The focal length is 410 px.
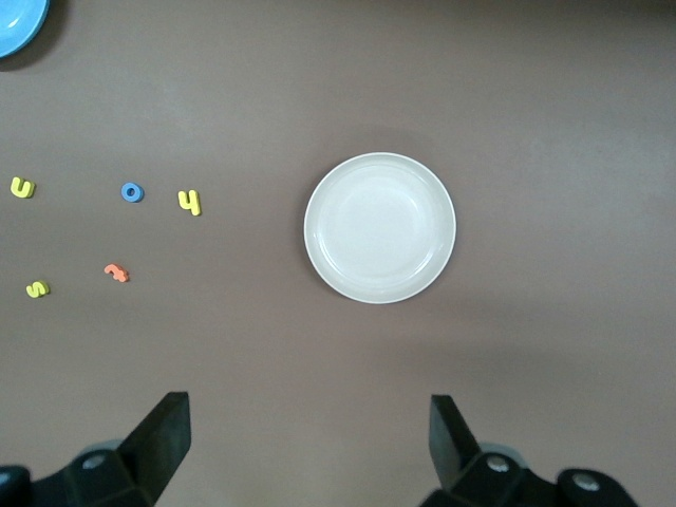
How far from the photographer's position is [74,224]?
0.56 m

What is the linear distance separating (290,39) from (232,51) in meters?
0.08

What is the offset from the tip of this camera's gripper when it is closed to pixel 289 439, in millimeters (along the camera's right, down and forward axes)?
(-65, 216, 443)

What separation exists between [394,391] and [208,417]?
27.7 centimetres

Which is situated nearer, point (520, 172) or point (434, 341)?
point (520, 172)

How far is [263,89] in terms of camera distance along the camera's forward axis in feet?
1.74

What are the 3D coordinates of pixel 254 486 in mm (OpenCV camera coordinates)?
(-132, 353, 619)

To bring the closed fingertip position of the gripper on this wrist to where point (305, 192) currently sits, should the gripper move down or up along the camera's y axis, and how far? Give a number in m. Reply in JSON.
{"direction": "up", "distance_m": 0.144}

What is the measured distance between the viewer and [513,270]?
568 mm

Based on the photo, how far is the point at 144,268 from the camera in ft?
1.86

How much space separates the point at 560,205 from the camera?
0.55 metres

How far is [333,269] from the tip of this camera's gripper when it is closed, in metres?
0.40

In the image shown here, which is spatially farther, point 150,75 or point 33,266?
point 33,266

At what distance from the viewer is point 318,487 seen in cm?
61.8

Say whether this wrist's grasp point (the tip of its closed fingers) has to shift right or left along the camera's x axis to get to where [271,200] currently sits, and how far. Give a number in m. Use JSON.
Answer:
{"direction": "left", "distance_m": 0.082}

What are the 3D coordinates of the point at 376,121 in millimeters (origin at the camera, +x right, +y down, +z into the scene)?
(47, -175, 537)

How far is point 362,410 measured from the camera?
1.966 feet

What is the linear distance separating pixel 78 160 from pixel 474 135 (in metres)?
0.53

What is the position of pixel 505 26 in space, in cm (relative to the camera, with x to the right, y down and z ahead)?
(21.1, -29.3, 51.9)

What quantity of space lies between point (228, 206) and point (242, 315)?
0.15 meters

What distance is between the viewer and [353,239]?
1.828 feet

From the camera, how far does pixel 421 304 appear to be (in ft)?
1.89

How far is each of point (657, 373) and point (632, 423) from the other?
0.272 feet

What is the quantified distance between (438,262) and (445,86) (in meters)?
0.23
